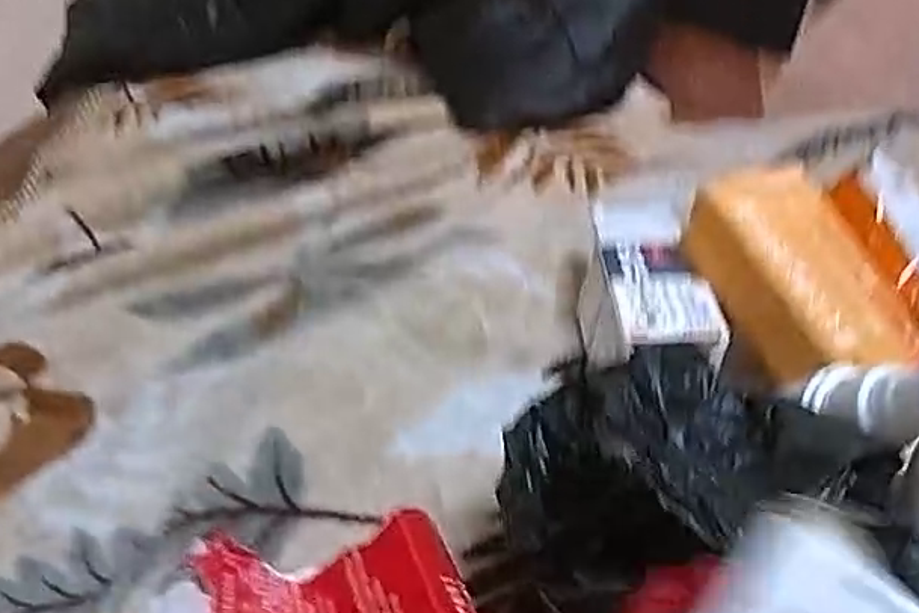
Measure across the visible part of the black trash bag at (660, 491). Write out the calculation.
Physical size ≈ 9.5 cm
Edge pixels: (497, 502), (896, 477)
Apparent size = √((896 − 497)² + (502 − 477)²) = 400 px
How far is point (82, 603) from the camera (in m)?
0.25
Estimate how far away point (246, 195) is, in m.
0.49
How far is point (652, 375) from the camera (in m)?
0.21
